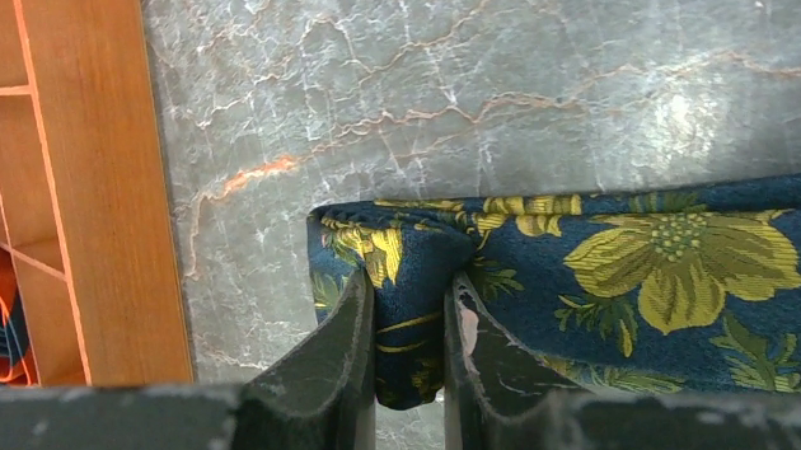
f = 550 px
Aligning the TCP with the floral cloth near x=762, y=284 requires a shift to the right.
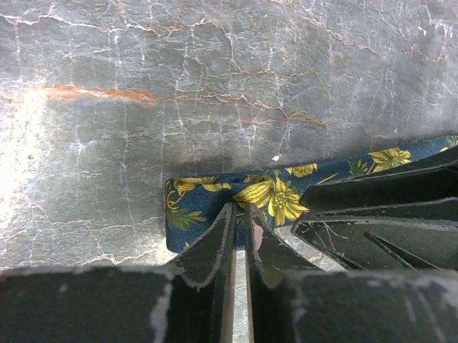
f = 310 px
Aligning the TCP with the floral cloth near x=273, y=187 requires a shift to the right.
